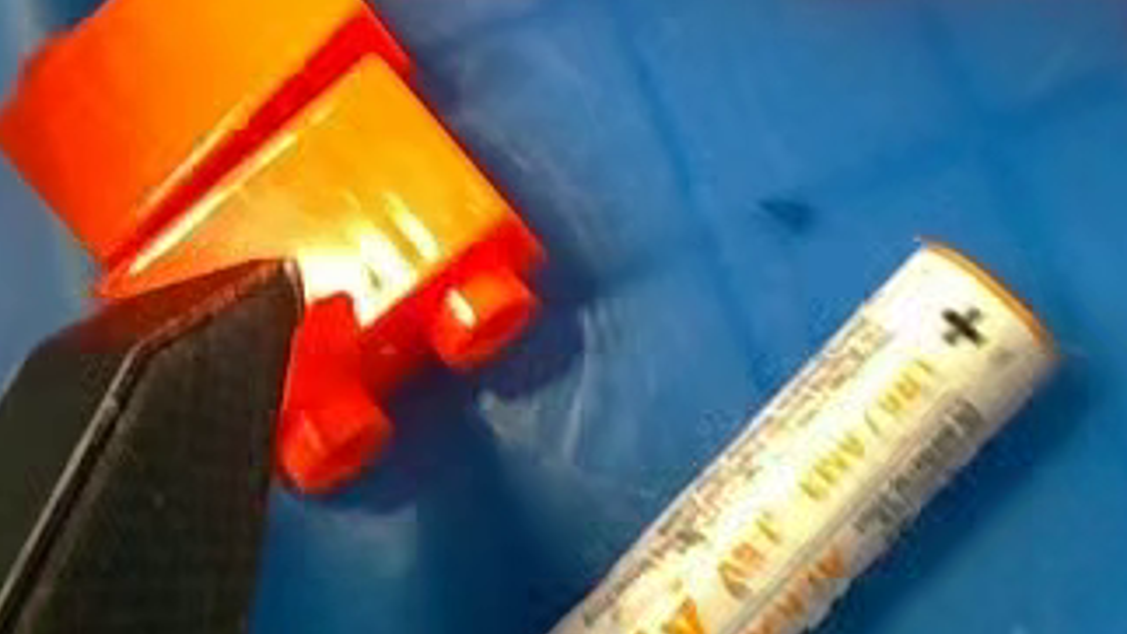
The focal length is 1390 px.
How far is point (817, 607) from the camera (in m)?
0.106
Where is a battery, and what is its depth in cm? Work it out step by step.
Position in the image: (785, 527)
Endpoints: (713, 463), (844, 589)
Span in the image = √((844 - 713)² + (589 - 463)²) = 182 px
Physical span ≈ 1.4 cm
Distance = focal length · physical span / span in the image = 1390 · 1.4 / 182 = 10.7 cm
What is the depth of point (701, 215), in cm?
12.5
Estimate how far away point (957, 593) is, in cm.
11.3
